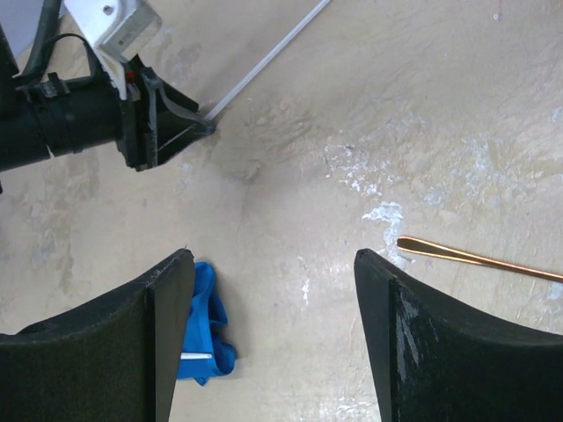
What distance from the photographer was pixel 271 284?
36.7 cm

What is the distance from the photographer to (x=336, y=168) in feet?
1.108

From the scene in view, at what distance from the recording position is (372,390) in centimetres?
31.3

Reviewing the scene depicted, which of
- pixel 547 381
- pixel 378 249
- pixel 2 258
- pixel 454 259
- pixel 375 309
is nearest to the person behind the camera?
pixel 547 381

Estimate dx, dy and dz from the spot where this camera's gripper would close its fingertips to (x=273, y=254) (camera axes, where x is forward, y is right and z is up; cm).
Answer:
(21.8, -0.5, -2.4)

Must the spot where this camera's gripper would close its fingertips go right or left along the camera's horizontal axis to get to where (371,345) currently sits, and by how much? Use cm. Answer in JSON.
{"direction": "right", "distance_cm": 3.3}

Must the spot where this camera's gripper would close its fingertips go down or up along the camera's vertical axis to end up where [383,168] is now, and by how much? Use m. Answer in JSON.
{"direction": "up", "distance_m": 0.053}

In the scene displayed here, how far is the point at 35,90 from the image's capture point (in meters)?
0.281

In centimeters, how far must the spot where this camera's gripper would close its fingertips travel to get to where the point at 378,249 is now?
18.6

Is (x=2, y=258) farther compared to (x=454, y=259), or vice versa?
(x=2, y=258)

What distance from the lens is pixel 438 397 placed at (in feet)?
0.242

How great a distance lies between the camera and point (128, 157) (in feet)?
1.093

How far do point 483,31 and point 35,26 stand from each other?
67.0 centimetres

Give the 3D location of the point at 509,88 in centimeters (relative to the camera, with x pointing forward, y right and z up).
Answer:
(27.1, 16.2, 8.7)

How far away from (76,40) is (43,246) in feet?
1.031

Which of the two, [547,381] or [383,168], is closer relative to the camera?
[547,381]

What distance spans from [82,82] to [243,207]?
0.178 m

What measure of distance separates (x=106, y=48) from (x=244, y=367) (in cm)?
30.5

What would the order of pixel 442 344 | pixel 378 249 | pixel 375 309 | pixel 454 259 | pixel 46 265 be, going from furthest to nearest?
1. pixel 46 265
2. pixel 378 249
3. pixel 454 259
4. pixel 375 309
5. pixel 442 344

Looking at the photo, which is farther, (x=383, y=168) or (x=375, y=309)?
(x=383, y=168)

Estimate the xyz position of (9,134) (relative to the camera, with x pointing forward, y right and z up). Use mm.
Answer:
(266, -193, 54)

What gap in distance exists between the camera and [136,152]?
333mm

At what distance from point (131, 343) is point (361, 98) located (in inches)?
11.52

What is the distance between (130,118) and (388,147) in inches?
8.23

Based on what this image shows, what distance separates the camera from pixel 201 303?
364 mm

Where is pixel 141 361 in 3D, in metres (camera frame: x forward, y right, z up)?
(0.091, -0.034, -0.036)

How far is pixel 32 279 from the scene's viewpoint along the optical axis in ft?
1.958
